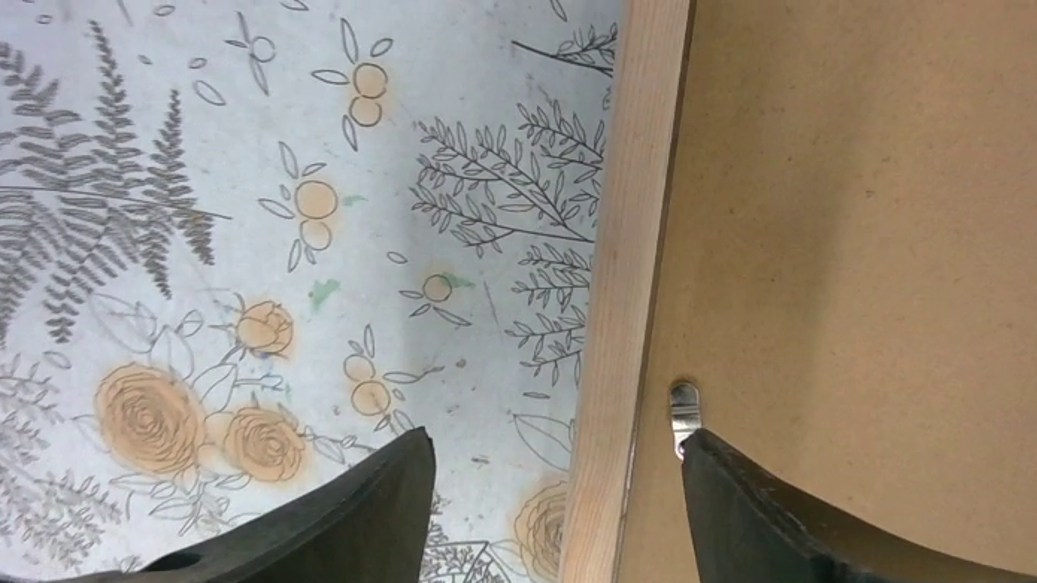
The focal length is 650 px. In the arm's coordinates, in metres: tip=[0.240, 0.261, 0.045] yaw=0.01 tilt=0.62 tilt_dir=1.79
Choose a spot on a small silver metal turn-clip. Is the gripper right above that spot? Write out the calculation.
Small silver metal turn-clip: at (682, 395)
Where the gripper would land: (571, 408)
Error right in the picture ≈ 0.030 m
Error up in the picture ≈ 0.001 m
Picture right, in the arm's axes = (cos(yaw), sin(yaw)) = (cos(0.01), sin(0.01)) = (1.000, 0.010)
Picture up, in the arm's axes = (-sin(yaw), cos(yaw)) = (-0.010, 1.000)
Move = error right × picture right + error up × picture up = 0.030 × (1.000, 0.010) + 0.001 × (-0.010, 1.000) = (0.030, 0.001) m
Goal = tip + move = (0.240, 0.261) + (0.030, 0.001) = (0.270, 0.262) m
Distance to move = √(0.030² + 0.001²) = 0.030 m
Lined up (within 0.02 m)? 0.030 ≥ 0.02, so no
